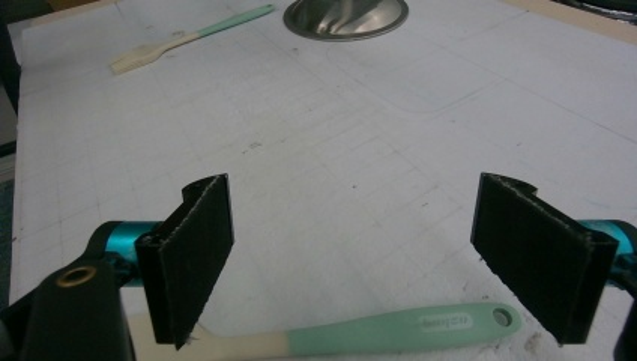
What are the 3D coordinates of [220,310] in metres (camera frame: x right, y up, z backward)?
(-0.050, -0.066, -0.163)

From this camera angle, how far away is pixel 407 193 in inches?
8.01

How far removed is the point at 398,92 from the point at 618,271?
0.752ft

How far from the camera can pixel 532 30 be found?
328 millimetres

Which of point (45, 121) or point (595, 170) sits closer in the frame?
point (595, 170)

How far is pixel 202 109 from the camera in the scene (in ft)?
0.923

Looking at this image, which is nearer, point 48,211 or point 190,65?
point 48,211

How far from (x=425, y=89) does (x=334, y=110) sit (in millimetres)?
81

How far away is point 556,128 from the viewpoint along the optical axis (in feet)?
0.757

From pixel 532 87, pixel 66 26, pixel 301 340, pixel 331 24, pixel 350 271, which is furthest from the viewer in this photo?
pixel 66 26

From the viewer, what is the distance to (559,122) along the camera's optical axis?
0.235 meters

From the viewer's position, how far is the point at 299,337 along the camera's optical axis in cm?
14.7

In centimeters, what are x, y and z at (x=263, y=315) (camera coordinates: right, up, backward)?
(-2.7, -6.7, -16.0)

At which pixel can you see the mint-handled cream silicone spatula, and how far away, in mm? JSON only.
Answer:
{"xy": [361, 334], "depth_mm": 144}

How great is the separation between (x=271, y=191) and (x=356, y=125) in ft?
0.283

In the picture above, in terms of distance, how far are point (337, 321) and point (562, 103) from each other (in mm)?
238

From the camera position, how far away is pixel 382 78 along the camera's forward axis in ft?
0.955

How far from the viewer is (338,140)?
0.240 metres
